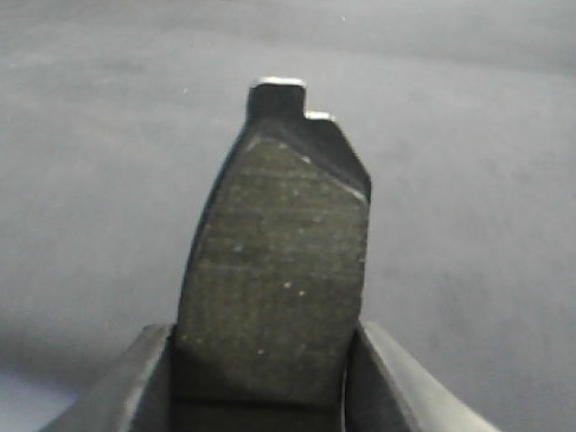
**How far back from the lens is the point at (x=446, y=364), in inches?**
18 inches.

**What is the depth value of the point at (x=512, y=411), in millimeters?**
Maybe 422 millimeters.

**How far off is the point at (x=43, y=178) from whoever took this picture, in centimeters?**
63 centimeters, roughly.

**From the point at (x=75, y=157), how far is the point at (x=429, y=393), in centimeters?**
My estimate is 64 centimeters.

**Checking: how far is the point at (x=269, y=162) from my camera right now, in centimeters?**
It's roughly 11 centimeters from the lens.

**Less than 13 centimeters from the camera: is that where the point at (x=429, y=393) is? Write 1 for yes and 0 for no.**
1

